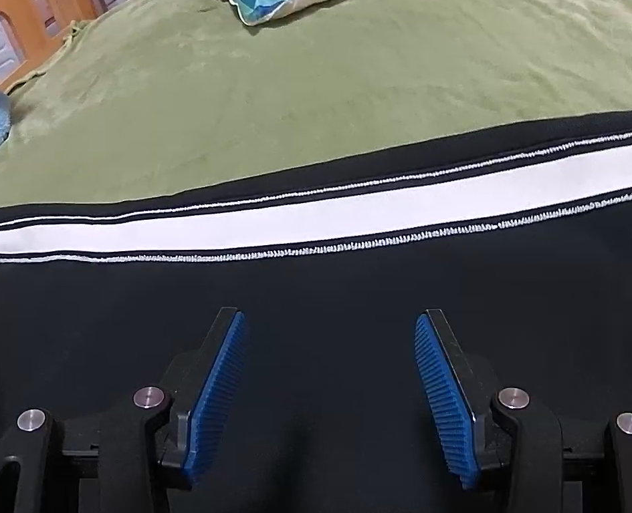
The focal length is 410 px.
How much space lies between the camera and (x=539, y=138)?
23.1cm

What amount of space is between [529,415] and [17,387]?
0.294 metres

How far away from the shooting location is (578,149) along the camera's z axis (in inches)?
8.66

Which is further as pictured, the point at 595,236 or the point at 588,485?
the point at 595,236

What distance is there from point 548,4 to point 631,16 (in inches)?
5.35

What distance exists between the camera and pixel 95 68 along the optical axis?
64.4 centimetres

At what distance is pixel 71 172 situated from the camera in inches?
15.88

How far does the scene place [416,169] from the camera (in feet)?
0.810

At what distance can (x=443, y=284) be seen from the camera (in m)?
0.207

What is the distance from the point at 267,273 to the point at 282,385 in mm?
69

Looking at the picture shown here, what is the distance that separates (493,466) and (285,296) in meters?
0.167

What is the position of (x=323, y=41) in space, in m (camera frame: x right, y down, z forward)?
(0.008, -0.264, 0.460)

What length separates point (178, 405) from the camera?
8.0 centimetres

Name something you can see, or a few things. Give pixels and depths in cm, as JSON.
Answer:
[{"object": "green blanket", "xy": [390, 40], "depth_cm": 42.5}]

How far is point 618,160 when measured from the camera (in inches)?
8.18

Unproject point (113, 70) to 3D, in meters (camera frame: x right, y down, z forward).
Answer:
(-0.357, -0.313, 0.602)

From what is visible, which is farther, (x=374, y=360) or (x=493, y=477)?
(x=374, y=360)

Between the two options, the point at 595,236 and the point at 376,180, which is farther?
the point at 376,180
